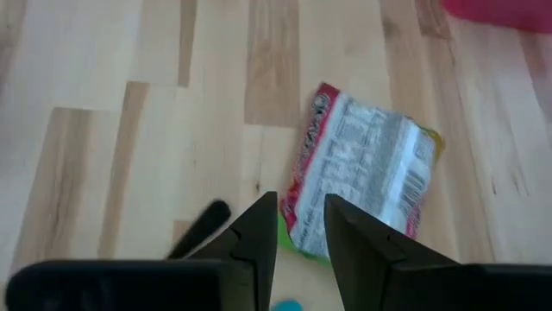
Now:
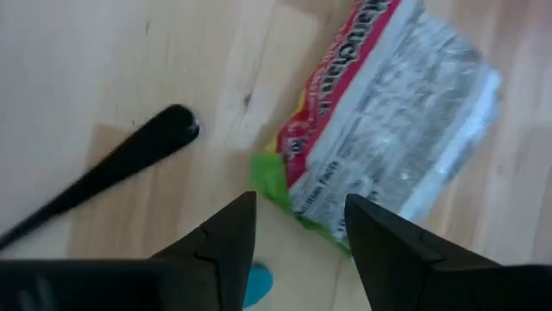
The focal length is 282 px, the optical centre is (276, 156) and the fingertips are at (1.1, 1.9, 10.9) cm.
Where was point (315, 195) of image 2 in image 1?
[305, 233]
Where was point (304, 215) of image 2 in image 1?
[302, 249]
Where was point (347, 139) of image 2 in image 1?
[315, 194]
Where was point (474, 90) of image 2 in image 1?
[400, 137]
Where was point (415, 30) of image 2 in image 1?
[346, 118]
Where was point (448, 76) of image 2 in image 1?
[378, 137]
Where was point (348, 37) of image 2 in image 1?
[307, 134]
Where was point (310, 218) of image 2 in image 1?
[307, 250]
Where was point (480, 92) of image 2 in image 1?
[406, 137]
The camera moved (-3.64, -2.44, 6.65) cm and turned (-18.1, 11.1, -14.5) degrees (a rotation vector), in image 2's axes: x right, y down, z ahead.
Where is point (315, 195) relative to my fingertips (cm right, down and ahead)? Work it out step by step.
In image 1: (305, 233)
Lens distortion: small
Without the rotation = (305, 233) rotated by (18.1, -11.1, 14.5) degrees = (242, 141)
Disparity in x = 242 - 315 = -73 px
Pixels from centre = 242 - 276 = -34 px
Depth = (focal length * move right - pixels from centre * move ahead) / disparity = (282 * (-3.64) - (-34) * 6.65) / (-73) = (-1026.48 - (-226.1)) / (-73) = -800.38 / (-73) = 11.0 cm
Right of the camera = (x - centre x) * depth / focal length = (315 - 276) * 11.0 / 282 = 1.5 cm
Down from the camera = (y - centre y) * depth / focal length = (195 - 156) * 11.0 / 282 = 1.5 cm
From the fingertips = (right, down, depth) - fingertips = (1.5, 1.5, 11.0) - (1.1, 1.9, 10.9) = (0.4, -0.4, 0.1) cm
Would closing now pinch that exact spot? yes
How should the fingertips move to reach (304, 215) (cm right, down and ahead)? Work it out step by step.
In image 1: (302, 249)
Lens distortion: small
Without the rotation = (302, 249) rotated by (18.1, -11.1, 14.5) degrees = (235, 154)
Disparity in x = 235 - 304 = -69 px
Pixels from centre = 235 - 276 = -41 px
Depth = (focal length * move right - pixels from centre * move ahead) / disparity = (282 * (-3.64) - (-41) * 6.65) / (-69) = (-1026.48 - (-272.65)) / (-69) = -753.83 / (-69) = 10.9 cm
Right of the camera = (x - centre x) * depth / focal length = (304 - 276) * 10.9 / 282 = 1.1 cm
Down from the camera = (y - centre y) * depth / focal length = (215 - 156) * 10.9 / 282 = 2.3 cm
From the fingertips = (right, down, depth) - fingertips = (1.1, 2.3, 10.9) - (1.1, 1.9, 10.9) = (0.0, 0.4, 0.0) cm
Would closing now pinch that exact spot? yes
